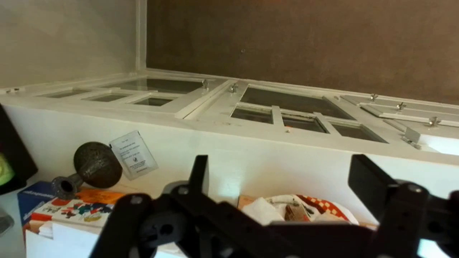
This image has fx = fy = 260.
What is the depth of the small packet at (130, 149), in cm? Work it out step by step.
True span ≈ 7.9 cm
Edges: (123, 136), (143, 174)
Span in the image = √((143 - 123)² + (174 - 136)²) = 43 px
Depth = focal length · true span / span in the image = 260 · 7.9 / 43 = 47.8 cm
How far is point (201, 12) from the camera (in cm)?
139.0
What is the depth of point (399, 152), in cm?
43.4
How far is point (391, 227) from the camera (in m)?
0.085
